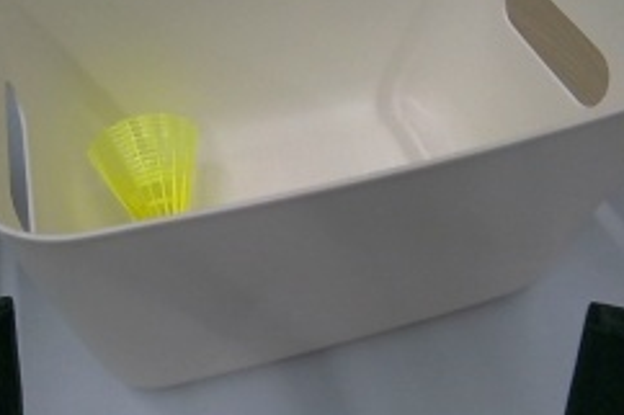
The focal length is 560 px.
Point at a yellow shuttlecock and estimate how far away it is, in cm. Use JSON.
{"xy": [143, 150], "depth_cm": 30.7}
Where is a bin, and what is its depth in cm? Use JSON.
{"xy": [470, 181], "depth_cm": 17.9}
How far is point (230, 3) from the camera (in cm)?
30.6
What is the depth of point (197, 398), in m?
0.284
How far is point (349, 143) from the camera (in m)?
0.362
